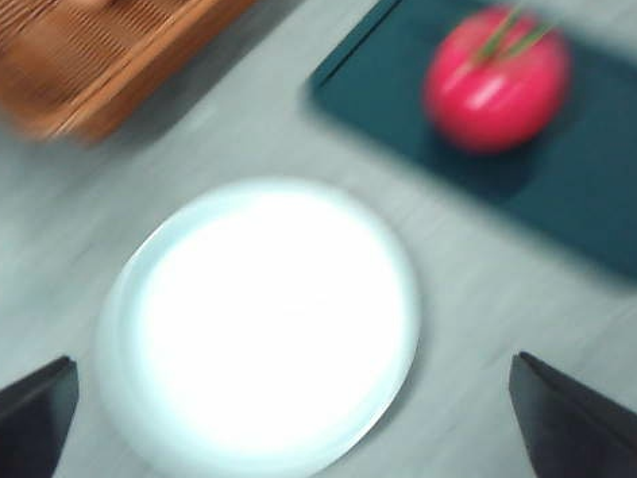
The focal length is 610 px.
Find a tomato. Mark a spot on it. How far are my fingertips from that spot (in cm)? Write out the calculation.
Where the fingertips would meet: at (298, 373), depth ≈ 12.3 cm
Tomato: at (497, 74), depth ≈ 35.6 cm
Forward = object depth − fingertip depth = 35.6 − 12.3 = 23.3 cm
Right of the fingertips ≈ 11.7 cm
Down from the fingertips ≈ -11.9 cm
Distance = √(forward² + right² + down²) = √(23.3² + 11.7² + (-11.9)²) = 28.7 cm
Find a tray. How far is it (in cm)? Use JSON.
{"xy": [617, 178], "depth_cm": 38.1}
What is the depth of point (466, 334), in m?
0.359
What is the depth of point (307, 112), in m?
0.447
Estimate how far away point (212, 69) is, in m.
0.480
